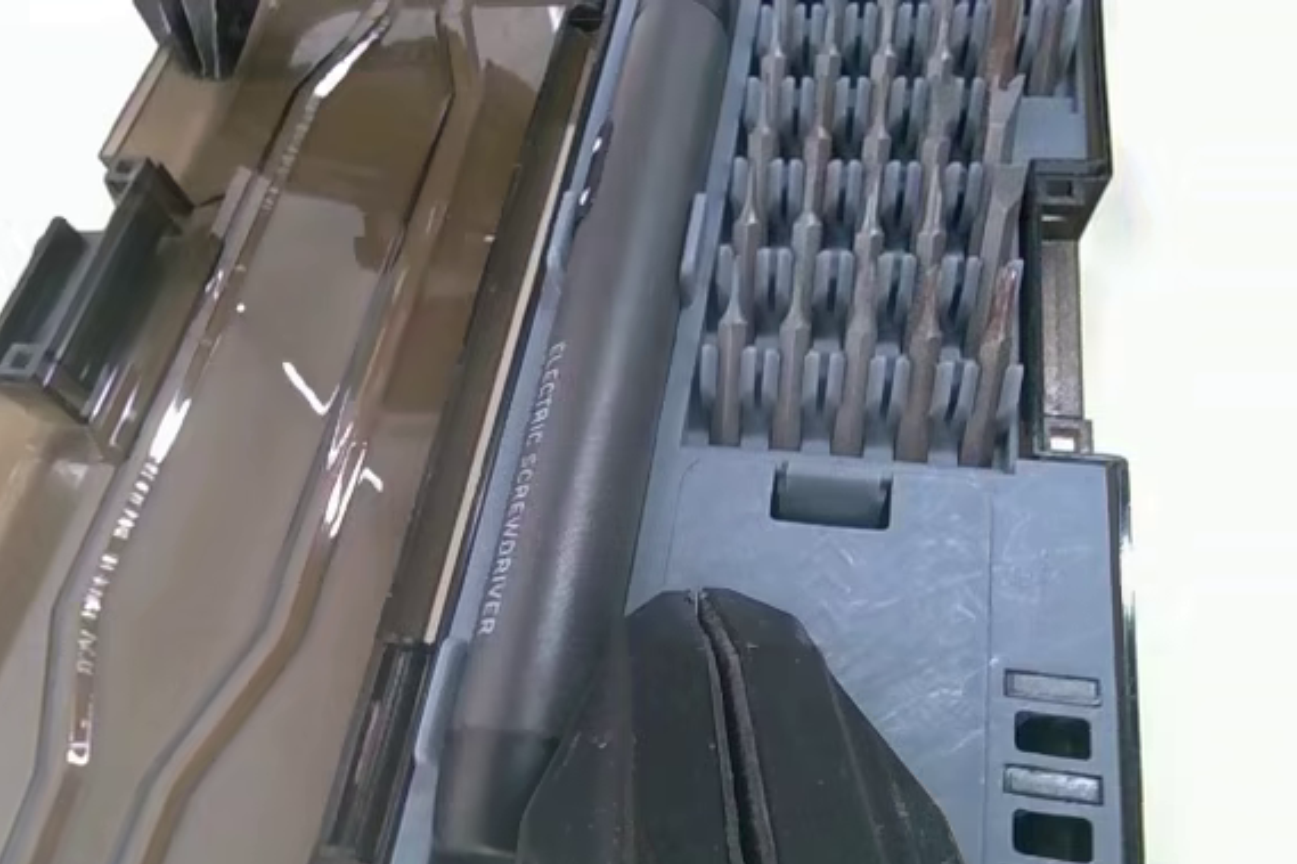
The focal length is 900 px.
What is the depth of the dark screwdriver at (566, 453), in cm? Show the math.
True size ≈ 1.5 cm
Edges: (524, 442), (646, 474)
Size in pixels = sqrt((646 - 524)^2 + (474 - 442)^2) = 126 px
Depth = focal length * true size / size in pixels = 900 * 1.5 / 126 = 10.7 cm
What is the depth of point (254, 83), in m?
0.17
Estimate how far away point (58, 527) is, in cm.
13.8
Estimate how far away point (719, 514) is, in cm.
10.9
